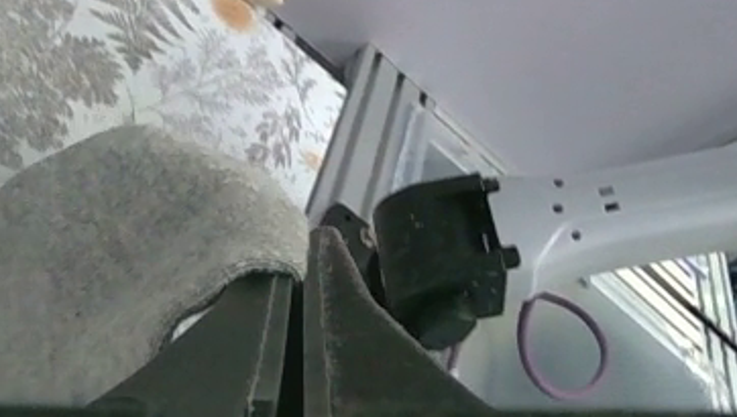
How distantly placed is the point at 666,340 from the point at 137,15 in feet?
2.073

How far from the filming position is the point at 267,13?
75.9 cm

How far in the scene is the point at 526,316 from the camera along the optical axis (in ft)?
2.429

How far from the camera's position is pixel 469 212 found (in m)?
0.506

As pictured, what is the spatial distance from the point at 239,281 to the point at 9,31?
1.573 feet

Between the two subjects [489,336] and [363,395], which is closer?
[363,395]

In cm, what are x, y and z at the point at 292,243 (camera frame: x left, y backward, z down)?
(1.1, -12.7, 0.5)

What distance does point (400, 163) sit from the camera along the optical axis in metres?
0.753

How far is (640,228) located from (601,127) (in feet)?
1.183

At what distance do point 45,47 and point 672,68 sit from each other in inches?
21.14

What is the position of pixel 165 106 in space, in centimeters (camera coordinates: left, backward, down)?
(14.1, -59.3, -7.0)

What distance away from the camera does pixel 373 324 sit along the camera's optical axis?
0.098m

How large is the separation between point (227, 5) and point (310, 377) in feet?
2.122

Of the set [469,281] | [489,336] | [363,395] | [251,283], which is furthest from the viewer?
[489,336]

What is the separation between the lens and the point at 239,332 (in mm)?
94

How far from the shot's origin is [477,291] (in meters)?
0.498

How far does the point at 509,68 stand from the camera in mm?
813

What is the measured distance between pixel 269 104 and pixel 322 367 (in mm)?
599

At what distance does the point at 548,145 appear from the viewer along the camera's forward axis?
86.5cm

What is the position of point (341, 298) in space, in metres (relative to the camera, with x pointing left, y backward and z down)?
(0.003, -0.105, 0.010)

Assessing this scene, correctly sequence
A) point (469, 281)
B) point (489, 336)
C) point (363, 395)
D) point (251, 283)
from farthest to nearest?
point (489, 336) > point (469, 281) > point (251, 283) > point (363, 395)

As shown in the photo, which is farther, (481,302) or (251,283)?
(481,302)
